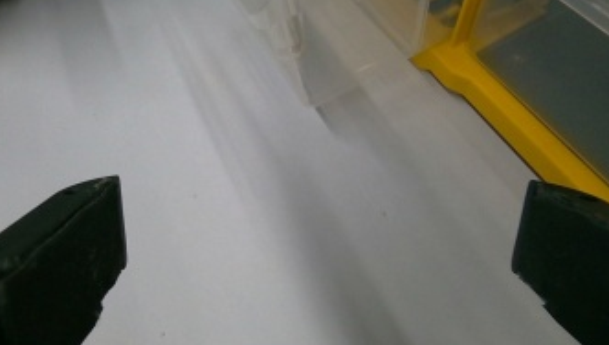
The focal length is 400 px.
Estimate depth: point (534, 164).
Answer: Somewhere near 8.0 in.
Point (602, 76) — depth?
Answer: That's 6.5 in.
Between point (457, 199) and point (90, 35), which is further from where the shot was taken?
Answer: Point (90, 35) sits farther back.
Which one is less deep in the scene, point (230, 164) or point (494, 257)?
Answer: Point (494, 257) is closest.
Depth of point (358, 136) from the viewer?
Answer: Close to 9.2 in.
Next, the distance between point (90, 35) and point (358, 136).
Answer: It comes to 8.6 in.
need distance point (534, 164) to point (230, 164)
Answer: Somewhere around 6.3 in.
Find the real distance, not the image one, between point (602, 76) and point (494, 257).
Answer: Just about 3.6 in.
